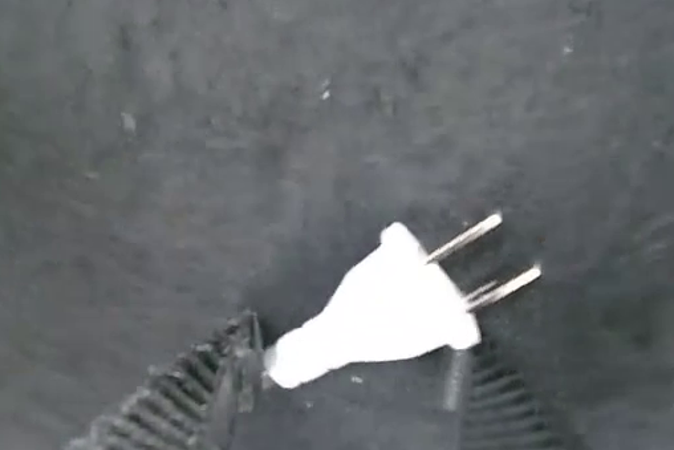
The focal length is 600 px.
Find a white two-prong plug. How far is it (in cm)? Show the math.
Pixel: (396, 307)
Opposite edges: (383, 231), (411, 357)
Size in pixels = √((411 - 383)² + (357 - 231)²) = 129 px
Actual size ≈ 2.5 cm
Distance from the camera = focal length · actual size / size in pixels = 600 · 2.5 / 129 = 11.6 cm
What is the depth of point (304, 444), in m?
0.127
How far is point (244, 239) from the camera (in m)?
0.111
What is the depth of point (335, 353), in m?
0.116
